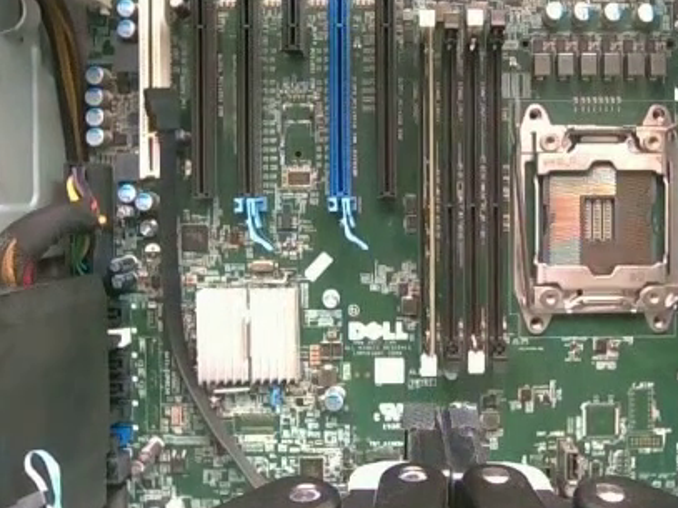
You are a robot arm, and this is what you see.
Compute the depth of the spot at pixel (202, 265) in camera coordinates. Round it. 31cm
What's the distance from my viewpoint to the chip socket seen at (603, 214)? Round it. 28cm
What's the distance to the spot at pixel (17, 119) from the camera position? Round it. 27cm
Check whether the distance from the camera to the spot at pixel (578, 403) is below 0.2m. nope
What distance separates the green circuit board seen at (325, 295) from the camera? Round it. 30cm
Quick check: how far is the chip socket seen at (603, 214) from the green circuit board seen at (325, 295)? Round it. 13cm
